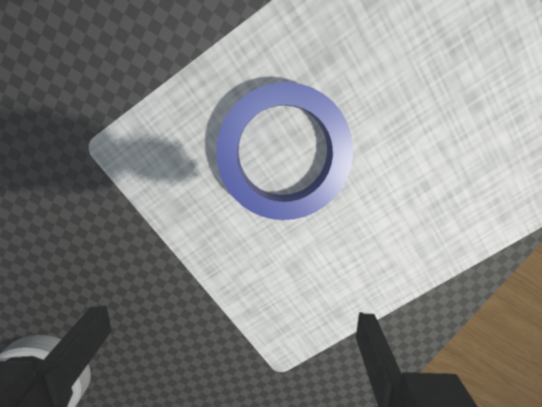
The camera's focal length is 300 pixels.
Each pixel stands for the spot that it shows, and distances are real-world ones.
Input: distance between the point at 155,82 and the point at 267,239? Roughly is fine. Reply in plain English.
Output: 16 centimetres
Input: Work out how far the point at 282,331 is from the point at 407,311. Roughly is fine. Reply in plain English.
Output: I'd say 13 centimetres.
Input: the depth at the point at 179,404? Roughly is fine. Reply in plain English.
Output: Around 34 centimetres.
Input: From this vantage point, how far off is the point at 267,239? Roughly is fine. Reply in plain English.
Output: Looks like 28 centimetres.
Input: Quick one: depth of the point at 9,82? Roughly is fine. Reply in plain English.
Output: The camera is 24 centimetres from the point at 9,82.
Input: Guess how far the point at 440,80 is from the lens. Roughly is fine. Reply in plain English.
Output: It's about 25 centimetres away.
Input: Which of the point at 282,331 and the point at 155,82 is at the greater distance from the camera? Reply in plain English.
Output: Looks like the point at 282,331.
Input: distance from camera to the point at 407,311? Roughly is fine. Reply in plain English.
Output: Roughly 31 centimetres from the viewpoint.
